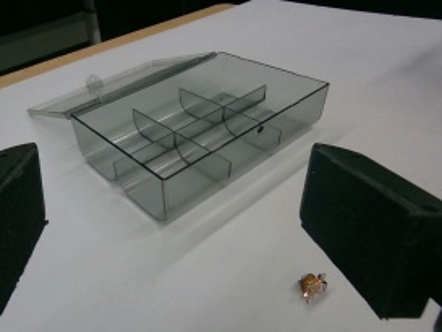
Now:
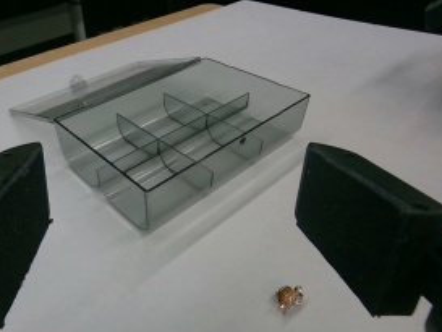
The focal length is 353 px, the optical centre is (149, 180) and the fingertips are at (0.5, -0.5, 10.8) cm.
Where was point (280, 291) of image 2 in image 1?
[303, 279]
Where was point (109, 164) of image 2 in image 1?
[127, 156]
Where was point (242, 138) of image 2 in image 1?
[258, 127]
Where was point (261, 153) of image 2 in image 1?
[280, 144]
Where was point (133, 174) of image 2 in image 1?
[152, 165]
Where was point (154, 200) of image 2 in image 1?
[170, 191]
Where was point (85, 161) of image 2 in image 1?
[102, 155]
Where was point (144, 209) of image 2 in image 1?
[162, 201]
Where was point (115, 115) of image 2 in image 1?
[132, 111]
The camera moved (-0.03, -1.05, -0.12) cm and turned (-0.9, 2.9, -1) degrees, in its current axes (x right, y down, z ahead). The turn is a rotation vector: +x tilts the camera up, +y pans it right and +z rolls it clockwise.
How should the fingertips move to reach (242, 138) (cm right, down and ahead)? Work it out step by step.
In image 1: (258, 127)
Lens distortion: small
Without the rotation = (258, 127) rotated by (0.9, -2.9, 1) degrees = (240, 124)
Parallax in y = 124 - 138 = -14 px
Pixels from centre = 124 - 180 = -56 px
Depth = (focal length * move down - pixels from centre * move ahead) / parallax = (353 * (-1.05) - (-56) * (-0.12)) / (-14) = (-370.65 - 6.72) / (-14) = -377.37 / (-14) = 27.0 cm
Right of the camera = (x - centre x) * depth / focal length = (242 - 149) * 27.0 / 353 = 7.1 cm
Down from the camera = (y - centre y) * depth / focal length = (138 - 180) * 27.0 / 353 = -3.2 cm
Offset = (right, down, depth) - fingertips = (7.1, -3.2, 27.0) - (0.5, -0.5, 10.8) = (6.6, -2.7, 16.2) cm
Between the fingers? no
